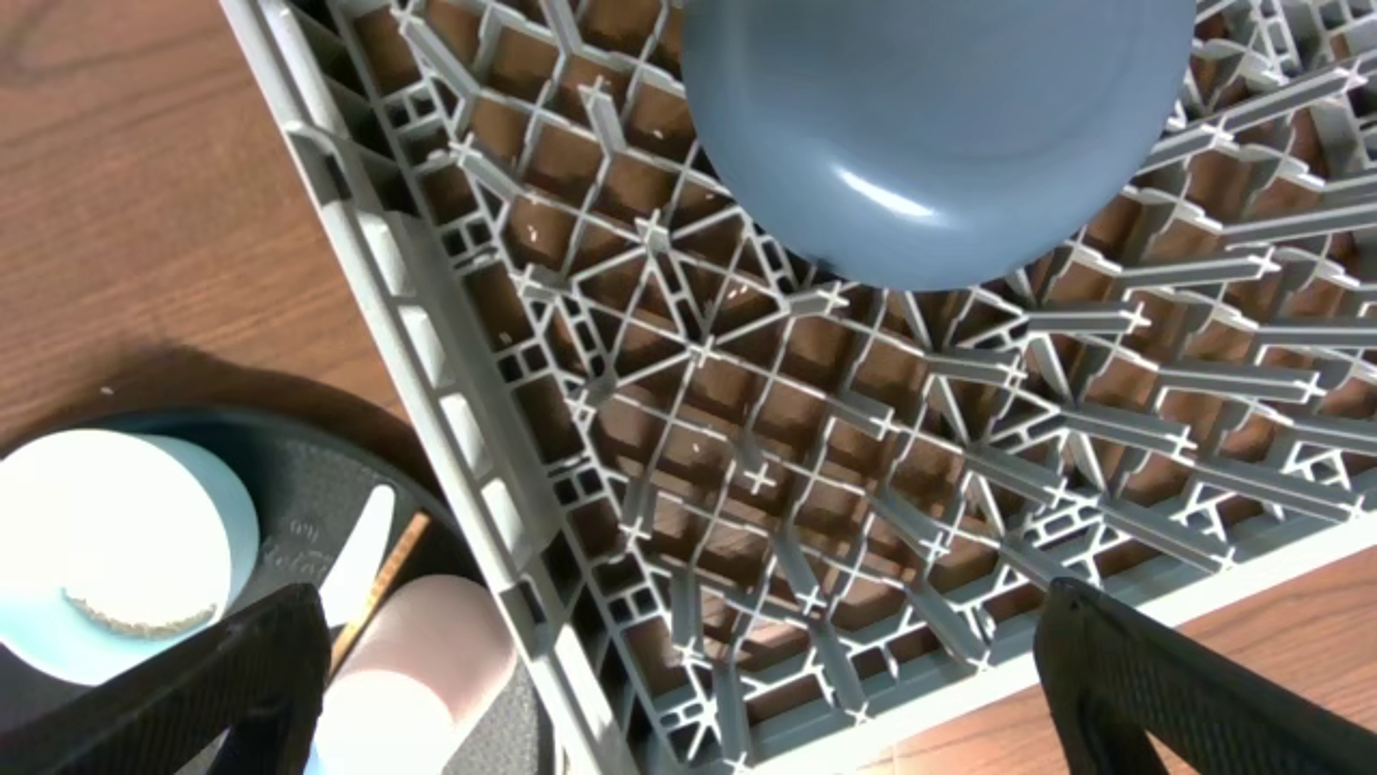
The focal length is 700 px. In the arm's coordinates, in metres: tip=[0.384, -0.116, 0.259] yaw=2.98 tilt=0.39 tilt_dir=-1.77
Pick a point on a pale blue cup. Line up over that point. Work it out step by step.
Pale blue cup: at (74, 466)
Spot straight below the gripper: (676, 430)
Error right in the image ≈ -0.289 m
Error up in the image ≈ -0.017 m
Image right, in the arm's axes = (cos(yaw), sin(yaw)) = (cos(2.98), sin(2.98)) = (-0.987, 0.161)
Image up, in the arm's axes = (-sin(yaw), cos(yaw)) = (-0.161, -0.987)
Move = error right * image right + error up * image up = -0.289 * (-0.987, 0.161) + (-0.017) * (-0.161, -0.987) = (0.288, -0.030) m
New position = tip + move = (0.384, -0.116) + (0.288, -0.030) = (0.672, -0.146) m
Distance to move = sqrt(0.288^2 + (-0.030)^2) = 0.290 m
Lined up before moving (within 0.02 m)? 0.290 >= 0.02, so no
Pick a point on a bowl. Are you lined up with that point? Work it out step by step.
Bowl: at (930, 128)
Spot straight below the gripper: (676, 430)
Error right in the image ≈ 0.088 m
Error up in the image ≈ 0.119 m
Image right, in the arm's axes = (cos(yaw), sin(yaw)) = (cos(2.98), sin(2.98)) = (-0.987, 0.161)
Image up, in the arm's axes = (-sin(yaw), cos(yaw)) = (-0.161, -0.987)
Move = error right * image right + error up * image up = 0.088 * (-0.987, 0.161) + 0.119 * (-0.161, -0.987) = (-0.106, -0.103) m
New position = tip + move = (0.384, -0.116) + (-0.106, -0.103) = (0.278, -0.219) m
Distance to move = sqrt((-0.106)^2 + (-0.103)^2) = 0.148 m
Lined up (within 0.02 m)? 0.148 >= 0.02, so no
